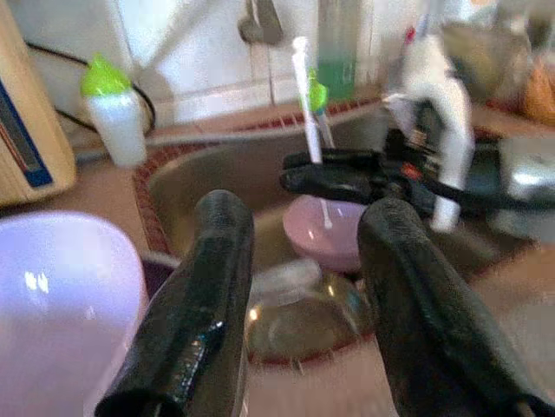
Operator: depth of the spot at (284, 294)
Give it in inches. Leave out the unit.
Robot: 15.5
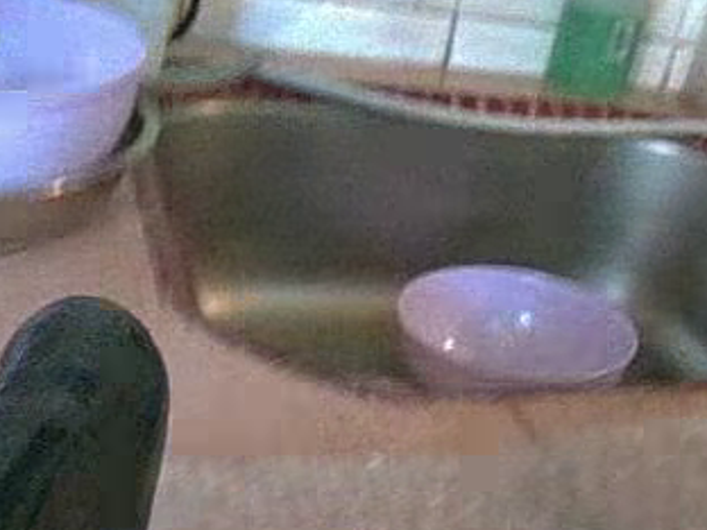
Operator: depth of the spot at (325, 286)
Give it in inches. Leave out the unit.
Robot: 24.0
